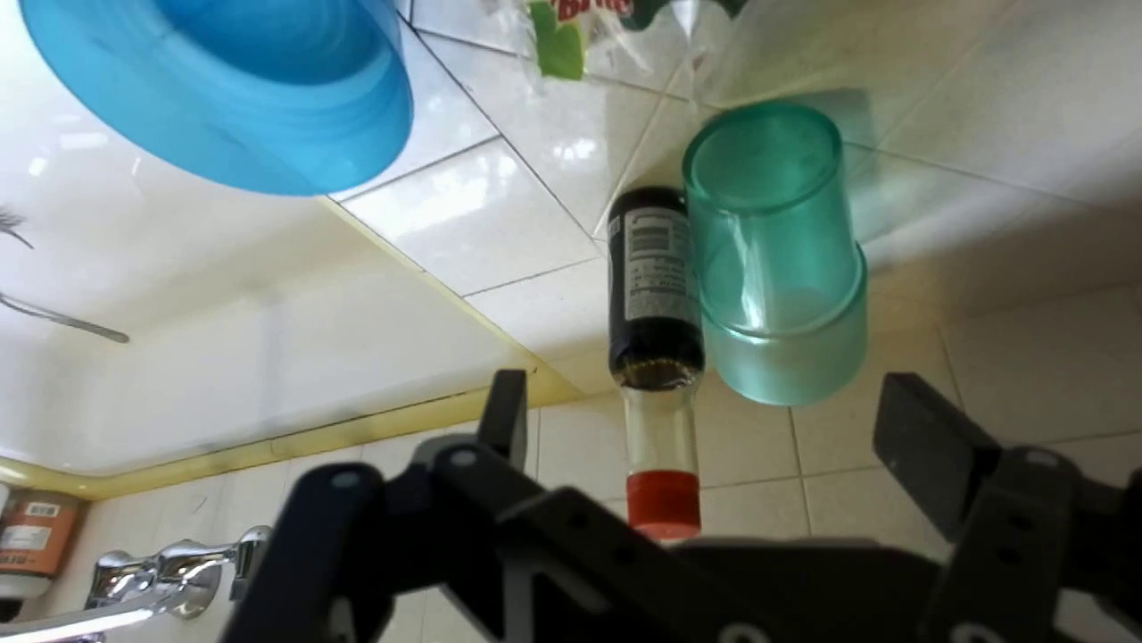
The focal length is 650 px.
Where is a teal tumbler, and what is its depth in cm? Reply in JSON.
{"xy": [779, 260], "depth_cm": 28.5}
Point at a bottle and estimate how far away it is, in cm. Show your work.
Pixel: (656, 358)
Endpoints: (608, 363), (704, 362)
Apparent span = sqrt((704 - 608)^2 + (363 - 362)^2) = 96 px
True span: about 4.3 cm
Depth = focal length * true span / apparent span = 650 * 4.3 / 96 = 29.1 cm
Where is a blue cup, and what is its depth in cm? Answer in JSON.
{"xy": [252, 87], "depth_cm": 26.6}
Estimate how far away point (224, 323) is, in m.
0.547
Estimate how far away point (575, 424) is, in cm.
55.2
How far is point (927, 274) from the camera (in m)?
0.406
